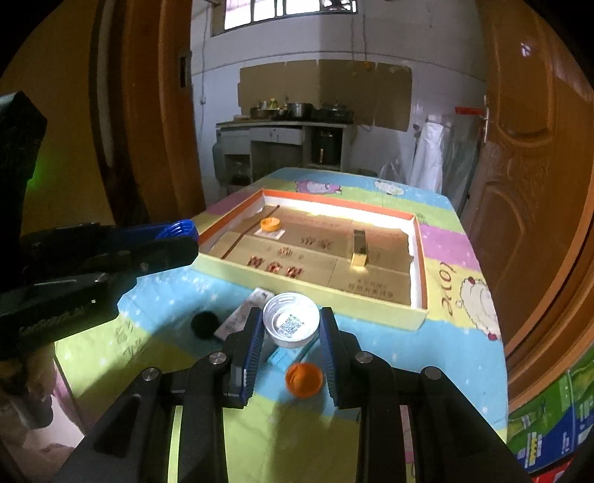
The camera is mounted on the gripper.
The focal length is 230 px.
Can you tell how far pixel (x=143, y=363) is from the camera? I need it in m.
Answer:
About 0.174 m.
What's the distance from my viewpoint to the white plastic bottle cap at pixel (x=290, y=324)? I need it in m.
Answer:
About 0.115 m.
Need the farther of pixel (x=224, y=160) and pixel (x=250, y=365) from the camera.
Answer:
Pixel (x=224, y=160).
Distance of pixel (x=218, y=287) from camera < 0.2 m? Write 1 for yes and 0 for no.
Answer:
0
nearer the camera? pixel (x=125, y=359) or pixel (x=400, y=176)
Answer:
Pixel (x=125, y=359).
